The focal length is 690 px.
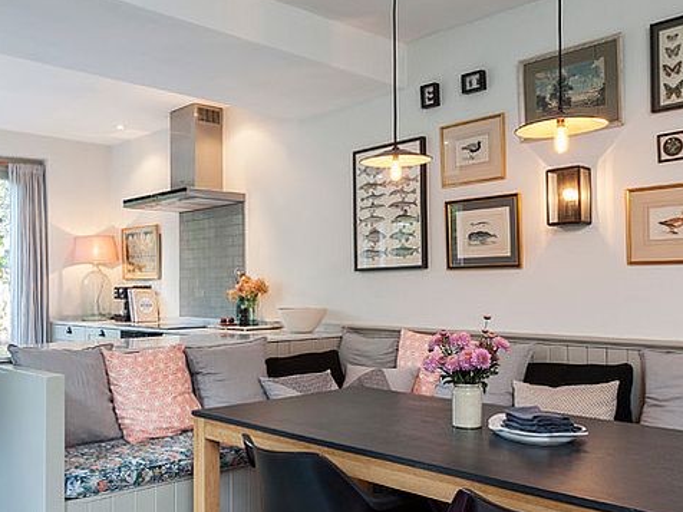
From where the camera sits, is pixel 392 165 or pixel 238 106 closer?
pixel 392 165

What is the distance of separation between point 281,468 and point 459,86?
271cm

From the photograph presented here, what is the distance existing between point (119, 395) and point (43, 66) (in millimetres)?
2542

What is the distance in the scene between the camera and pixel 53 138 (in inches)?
256

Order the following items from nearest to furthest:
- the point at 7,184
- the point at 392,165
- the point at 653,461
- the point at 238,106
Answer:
the point at 653,461, the point at 392,165, the point at 238,106, the point at 7,184

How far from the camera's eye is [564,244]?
140 inches

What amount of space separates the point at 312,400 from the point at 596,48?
87.2 inches

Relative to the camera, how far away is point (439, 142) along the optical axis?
4088 mm

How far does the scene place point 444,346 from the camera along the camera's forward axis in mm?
2177

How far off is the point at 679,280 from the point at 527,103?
1175mm

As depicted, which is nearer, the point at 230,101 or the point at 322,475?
the point at 322,475

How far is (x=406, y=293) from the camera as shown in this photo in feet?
13.9

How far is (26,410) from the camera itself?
244 cm

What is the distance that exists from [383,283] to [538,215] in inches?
43.8

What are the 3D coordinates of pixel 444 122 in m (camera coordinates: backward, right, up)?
(-4.08, 0.59, 0.77)

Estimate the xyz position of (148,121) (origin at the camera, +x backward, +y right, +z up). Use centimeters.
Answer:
(-598, -168, 116)

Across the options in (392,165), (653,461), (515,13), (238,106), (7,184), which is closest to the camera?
(653,461)

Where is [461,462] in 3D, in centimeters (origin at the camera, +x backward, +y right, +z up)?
(-175, 30, -53)

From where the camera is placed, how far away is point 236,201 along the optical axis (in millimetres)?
5376

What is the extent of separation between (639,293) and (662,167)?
23.1 inches

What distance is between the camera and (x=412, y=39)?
13.9 feet

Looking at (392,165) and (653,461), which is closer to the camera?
(653,461)

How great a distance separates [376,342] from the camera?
4080 mm
